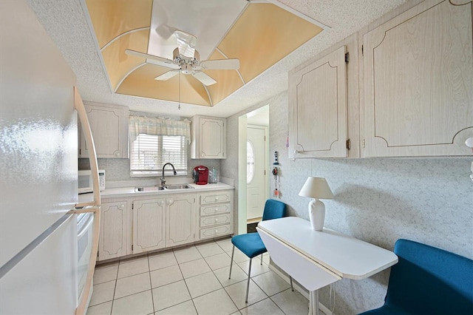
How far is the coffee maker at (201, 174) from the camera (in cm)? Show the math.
Opposite edges: (201, 165), (201, 185)
Real size ~ 37.0 cm
Size in pixels = 185 - 165 = 20 px
Focal length ~ 190 px
Depth = focal length * real size / size in pixels = 190 * 37.0 / 20 = 351.5 cm
